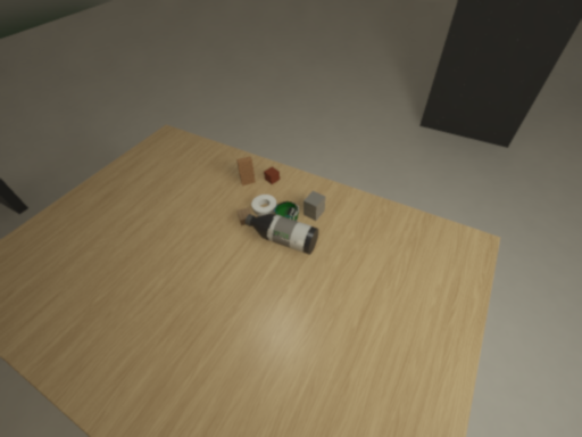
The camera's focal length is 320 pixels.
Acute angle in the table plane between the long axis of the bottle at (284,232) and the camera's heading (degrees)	64
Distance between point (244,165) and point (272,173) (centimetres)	8.4
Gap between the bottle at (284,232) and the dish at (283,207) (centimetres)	0.9
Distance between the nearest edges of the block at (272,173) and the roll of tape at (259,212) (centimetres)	6.1
